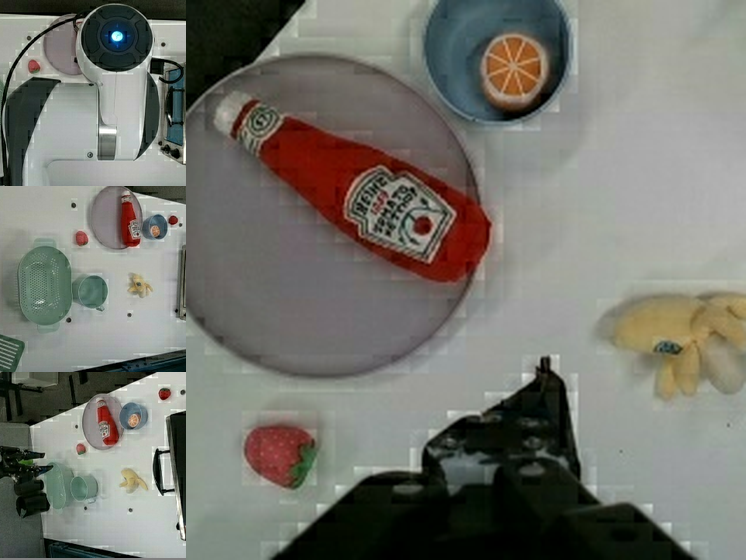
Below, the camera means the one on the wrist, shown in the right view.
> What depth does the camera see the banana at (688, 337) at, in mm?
551 mm
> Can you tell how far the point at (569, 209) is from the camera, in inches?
22.6 in
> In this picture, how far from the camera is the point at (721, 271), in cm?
56.5 cm
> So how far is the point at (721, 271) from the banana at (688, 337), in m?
0.062 m
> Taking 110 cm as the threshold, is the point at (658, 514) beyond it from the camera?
Nope
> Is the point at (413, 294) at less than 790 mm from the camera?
Yep
